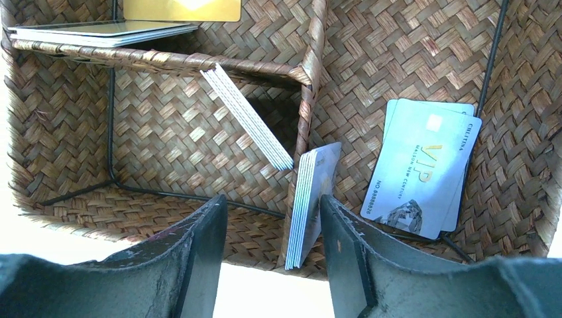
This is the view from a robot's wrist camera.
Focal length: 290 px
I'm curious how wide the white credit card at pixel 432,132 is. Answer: 2.0 in.
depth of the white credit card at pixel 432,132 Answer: 7.3 in.
